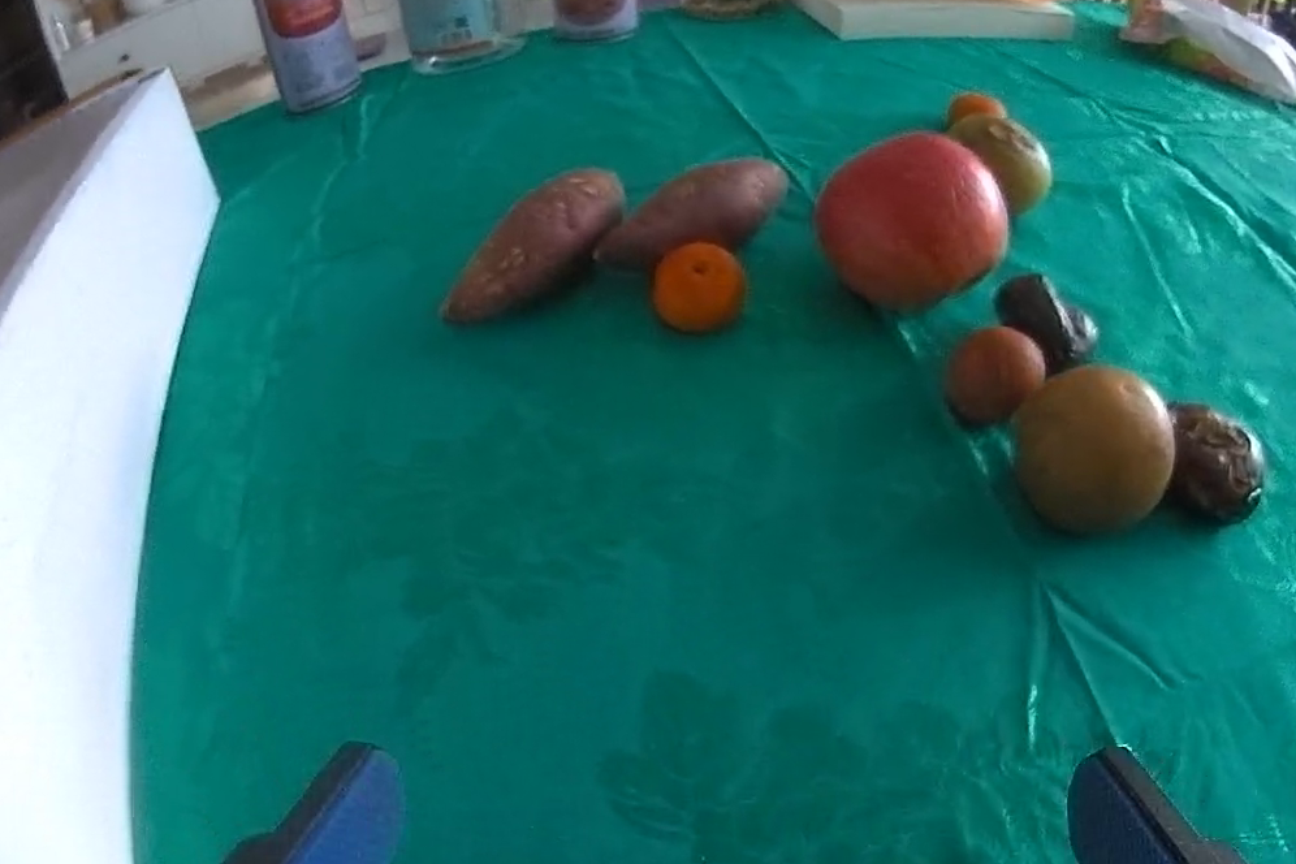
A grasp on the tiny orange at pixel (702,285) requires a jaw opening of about 33 millimeters.
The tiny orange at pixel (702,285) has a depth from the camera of 268 millimeters.
